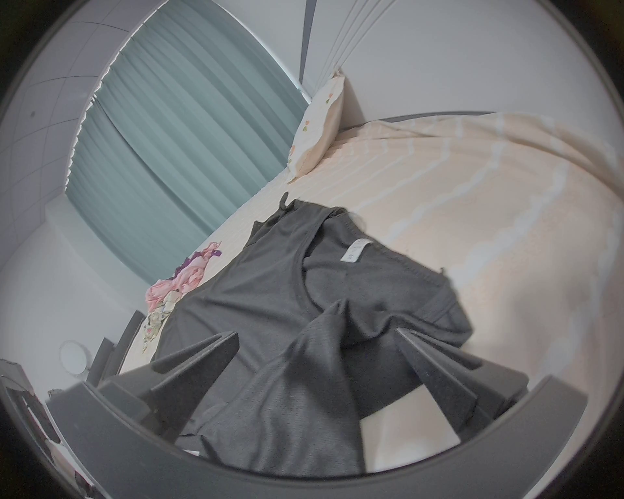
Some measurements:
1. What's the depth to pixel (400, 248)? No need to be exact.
About 5 in.
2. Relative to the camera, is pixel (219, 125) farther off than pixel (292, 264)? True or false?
True.
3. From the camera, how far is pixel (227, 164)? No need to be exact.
About 54 in.
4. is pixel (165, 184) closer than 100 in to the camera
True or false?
True.
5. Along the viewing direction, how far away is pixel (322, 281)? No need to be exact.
About 6 in.
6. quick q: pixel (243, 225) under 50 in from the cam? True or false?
True.
